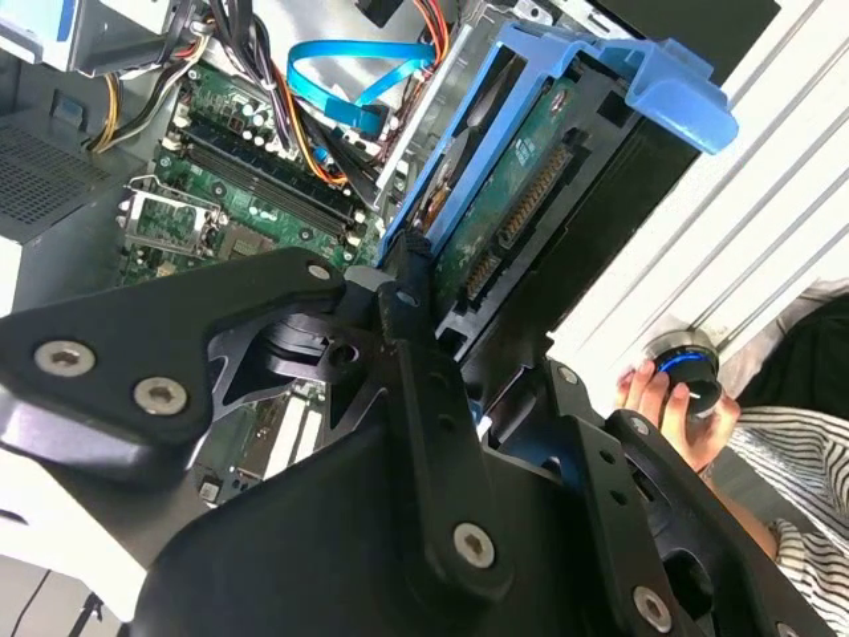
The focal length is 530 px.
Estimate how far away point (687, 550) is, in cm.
9.5
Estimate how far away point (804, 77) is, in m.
0.38
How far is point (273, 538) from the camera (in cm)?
6.0
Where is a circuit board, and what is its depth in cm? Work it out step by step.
Pixel: (525, 173)
Edges: (439, 307), (569, 105)
Span in the image = √((569 - 439)² + (307 - 105)²) = 240 px
True span ≈ 5.4 cm
Distance from the camera = focal length × true span / span in the image = 530 × 5.4 / 240 = 11.9 cm
